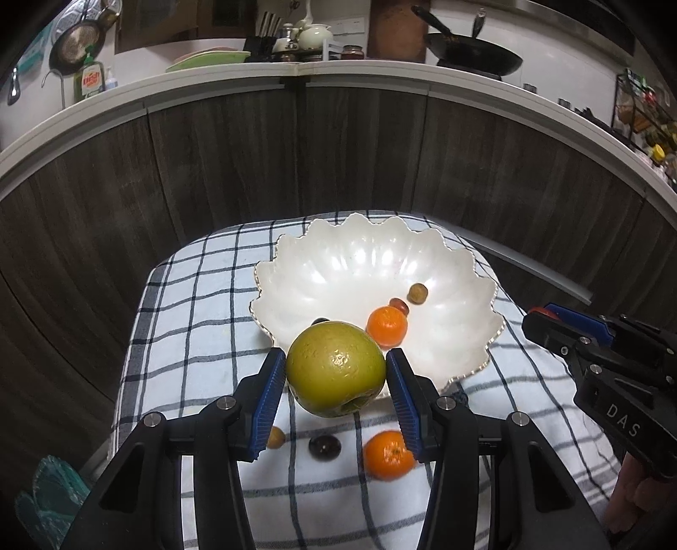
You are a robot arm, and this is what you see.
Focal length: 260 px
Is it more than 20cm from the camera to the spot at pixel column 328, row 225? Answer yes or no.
Yes.
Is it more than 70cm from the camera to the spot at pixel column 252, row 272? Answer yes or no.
No.
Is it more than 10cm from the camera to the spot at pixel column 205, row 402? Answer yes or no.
Yes.
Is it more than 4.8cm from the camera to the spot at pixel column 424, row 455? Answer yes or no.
Yes.
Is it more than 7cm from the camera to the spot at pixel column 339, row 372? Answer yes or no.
Yes.
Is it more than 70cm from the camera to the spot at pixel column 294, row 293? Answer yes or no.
No.
